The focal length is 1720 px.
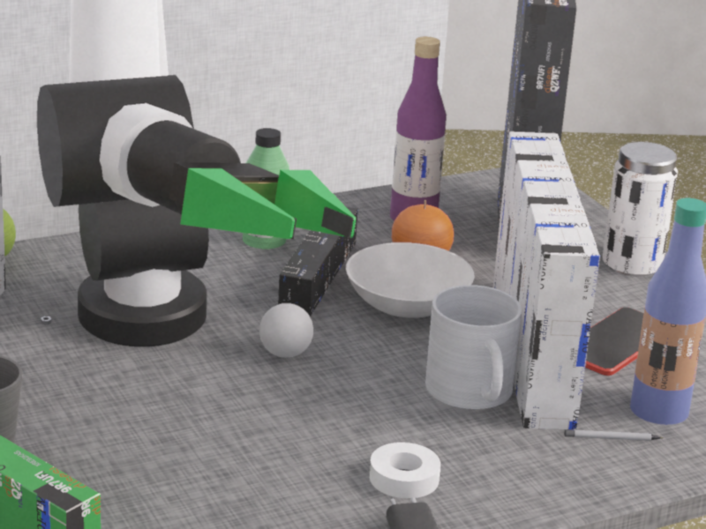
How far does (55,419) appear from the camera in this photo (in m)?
1.68

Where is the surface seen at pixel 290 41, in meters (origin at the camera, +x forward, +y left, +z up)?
(2.417, 0.087, 0.313)

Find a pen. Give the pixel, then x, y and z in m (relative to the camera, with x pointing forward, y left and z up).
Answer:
[611, 435], at (1.701, -0.255, -0.169)

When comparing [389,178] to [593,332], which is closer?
[593,332]

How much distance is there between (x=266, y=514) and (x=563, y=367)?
1.100 feet

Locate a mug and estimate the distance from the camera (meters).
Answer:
(473, 351), 1.711 meters

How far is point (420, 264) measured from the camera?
1977mm

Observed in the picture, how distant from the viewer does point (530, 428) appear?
5.619 feet

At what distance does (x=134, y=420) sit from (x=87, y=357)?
5.28 inches

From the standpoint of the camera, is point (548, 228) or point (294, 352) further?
point (294, 352)

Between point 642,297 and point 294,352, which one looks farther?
point 642,297

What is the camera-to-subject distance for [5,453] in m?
1.47

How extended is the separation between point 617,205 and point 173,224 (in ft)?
1.78

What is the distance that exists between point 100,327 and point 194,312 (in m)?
0.10

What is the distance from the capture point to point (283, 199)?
1361 mm

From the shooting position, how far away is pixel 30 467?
1451mm

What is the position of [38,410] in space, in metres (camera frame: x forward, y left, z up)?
(1.692, 0.309, -0.144)

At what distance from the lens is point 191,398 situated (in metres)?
1.73

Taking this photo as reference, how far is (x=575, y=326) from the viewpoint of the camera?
5.452 ft
